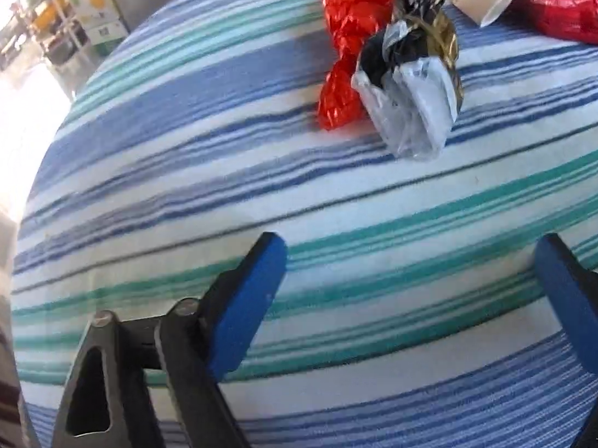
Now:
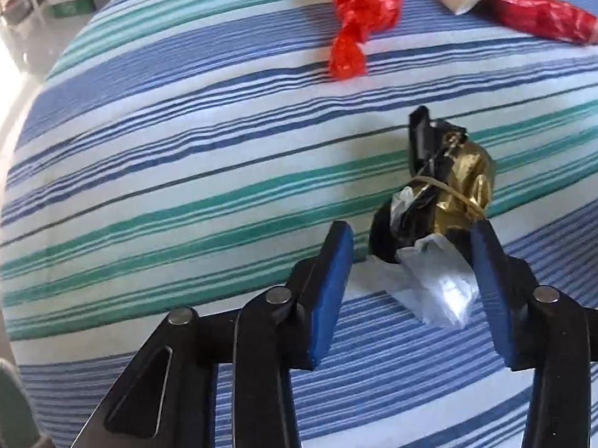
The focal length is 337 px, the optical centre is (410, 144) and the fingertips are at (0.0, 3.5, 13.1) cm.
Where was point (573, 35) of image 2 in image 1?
out of view
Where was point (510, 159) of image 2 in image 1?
[555, 217]
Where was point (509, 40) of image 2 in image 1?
[549, 52]
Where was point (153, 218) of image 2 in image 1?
[130, 288]
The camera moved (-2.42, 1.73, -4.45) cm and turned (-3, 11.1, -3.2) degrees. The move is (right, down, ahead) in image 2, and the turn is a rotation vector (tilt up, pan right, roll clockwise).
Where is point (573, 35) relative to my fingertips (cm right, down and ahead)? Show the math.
Same point in image 1: out of view, so can't triangulate
Depth by eye ≈ 24.9 cm
Right of the camera ≈ 13.6 cm
Down from the camera ≈ -9.2 cm
Offset = (right, down, depth) - fingertips = (13.6, -9.2, 24.9) - (0.0, 3.5, 13.1) = (13.6, -12.7, 11.8) cm
Between the fingers? no
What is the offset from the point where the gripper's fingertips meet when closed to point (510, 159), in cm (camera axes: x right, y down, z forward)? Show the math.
Same point in image 1: (555, 217)
Lens distortion: too large to triangulate
Depth by eye ≈ 17.6 cm
Right of the camera ≈ 5.4 cm
Down from the camera ≈ 0.8 cm
Offset = (right, down, depth) - fingertips = (5.4, 0.8, 17.6) - (0.0, 3.5, 13.1) = (5.4, -2.7, 4.5) cm
Between the fingers? no
